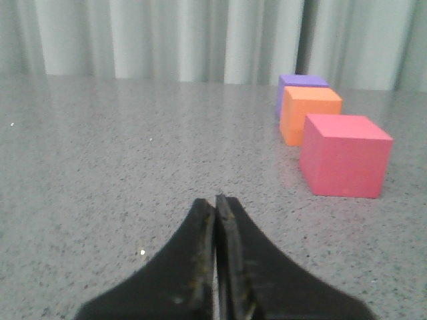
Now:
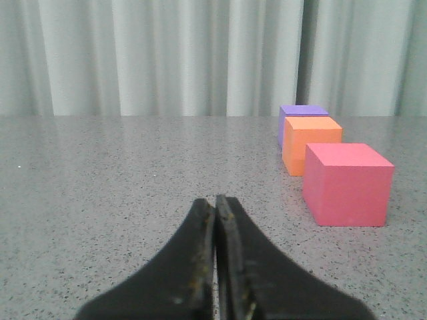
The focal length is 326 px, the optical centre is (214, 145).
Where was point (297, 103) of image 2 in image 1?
[296, 72]
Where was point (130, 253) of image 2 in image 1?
[126, 213]
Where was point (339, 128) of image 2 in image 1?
[339, 99]
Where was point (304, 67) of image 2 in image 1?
[307, 35]
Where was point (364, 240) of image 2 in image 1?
[358, 210]
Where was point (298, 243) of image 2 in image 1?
[293, 211]
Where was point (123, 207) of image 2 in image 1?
[119, 168]
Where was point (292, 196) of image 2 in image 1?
[288, 165]
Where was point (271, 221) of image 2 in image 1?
[267, 189]
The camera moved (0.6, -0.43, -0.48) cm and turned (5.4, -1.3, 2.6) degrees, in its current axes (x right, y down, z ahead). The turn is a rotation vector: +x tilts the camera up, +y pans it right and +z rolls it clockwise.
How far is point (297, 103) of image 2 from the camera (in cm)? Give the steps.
In image 1: (296, 72)
Lens distortion: small
Corrected for the turn = (296, 72) rotated by (-5.4, 1.3, -2.6) degrees = (300, 100)
Shift in x = 300 - 297 = 3 px, too small to triangulate
Estimated depth ~ 73.4 cm
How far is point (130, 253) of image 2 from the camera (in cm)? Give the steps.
In image 1: (126, 213)
Lens distortion: small
Corrected for the turn = (126, 213) rotated by (-5.4, 1.3, -2.6) degrees = (136, 249)
Shift in x = 136 - 130 = 6 px, too small to triangulate
Estimated depth ~ 26.7 cm
